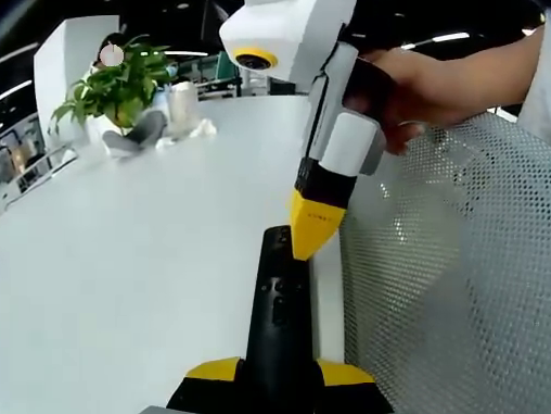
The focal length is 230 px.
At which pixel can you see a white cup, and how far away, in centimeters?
[182, 107], 50.5 centimeters

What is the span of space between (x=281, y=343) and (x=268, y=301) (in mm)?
30

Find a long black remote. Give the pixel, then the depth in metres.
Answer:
(276, 313), 0.124 metres

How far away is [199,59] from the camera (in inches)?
202.19

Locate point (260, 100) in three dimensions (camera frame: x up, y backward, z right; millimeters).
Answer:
(560, -1108, -78)

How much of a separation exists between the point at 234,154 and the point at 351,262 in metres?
0.282

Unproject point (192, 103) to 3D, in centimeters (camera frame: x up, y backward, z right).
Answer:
(26.8, -51.5, -20.8)

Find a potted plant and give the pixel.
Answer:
(118, 85)

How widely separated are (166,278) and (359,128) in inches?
6.80

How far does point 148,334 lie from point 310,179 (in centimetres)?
14.6

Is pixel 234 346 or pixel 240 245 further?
pixel 240 245

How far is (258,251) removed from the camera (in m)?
0.191

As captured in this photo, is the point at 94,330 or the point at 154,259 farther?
the point at 154,259

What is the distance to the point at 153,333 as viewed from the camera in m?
0.124

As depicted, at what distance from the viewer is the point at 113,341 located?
11.4 centimetres

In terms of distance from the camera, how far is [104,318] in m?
0.129

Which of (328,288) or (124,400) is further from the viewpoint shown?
(328,288)

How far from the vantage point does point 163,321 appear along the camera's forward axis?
13.3 centimetres

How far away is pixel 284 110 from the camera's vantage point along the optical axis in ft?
2.613

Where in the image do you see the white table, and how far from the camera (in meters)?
[118, 291], 0.153 meters

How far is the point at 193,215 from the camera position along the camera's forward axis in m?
0.239
